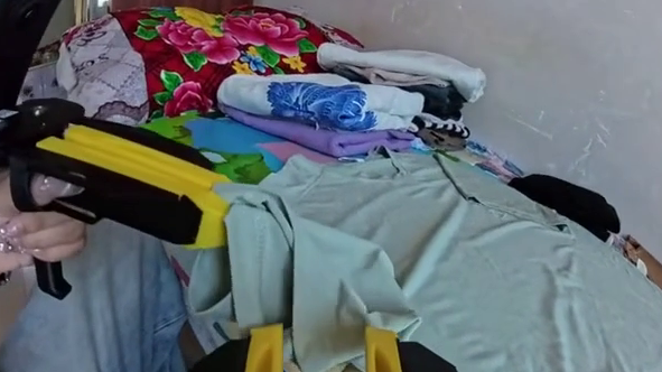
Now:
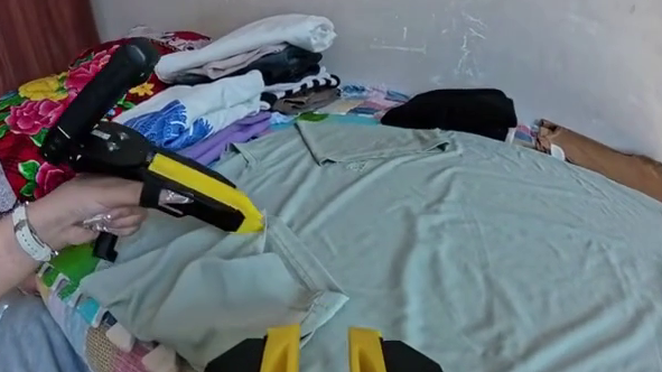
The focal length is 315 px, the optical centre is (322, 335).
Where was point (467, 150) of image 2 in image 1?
[578, 238]
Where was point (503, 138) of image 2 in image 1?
[604, 239]
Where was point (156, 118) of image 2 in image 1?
[335, 91]
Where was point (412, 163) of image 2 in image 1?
[540, 230]
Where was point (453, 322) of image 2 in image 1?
[588, 363]
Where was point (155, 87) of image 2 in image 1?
[308, 67]
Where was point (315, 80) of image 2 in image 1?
[454, 125]
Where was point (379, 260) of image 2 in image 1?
[533, 294]
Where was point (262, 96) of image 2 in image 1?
[414, 119]
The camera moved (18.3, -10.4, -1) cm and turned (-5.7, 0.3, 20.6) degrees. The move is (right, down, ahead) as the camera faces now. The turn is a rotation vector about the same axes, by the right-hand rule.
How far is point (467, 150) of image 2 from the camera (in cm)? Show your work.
Same point in image 1: (578, 238)
Lens distortion: too large to triangulate
Estimated depth ≈ 61.0 cm
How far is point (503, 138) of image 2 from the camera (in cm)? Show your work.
Same point in image 1: (604, 239)
Lens distortion: too large to triangulate
Estimated depth ≈ 63.3 cm
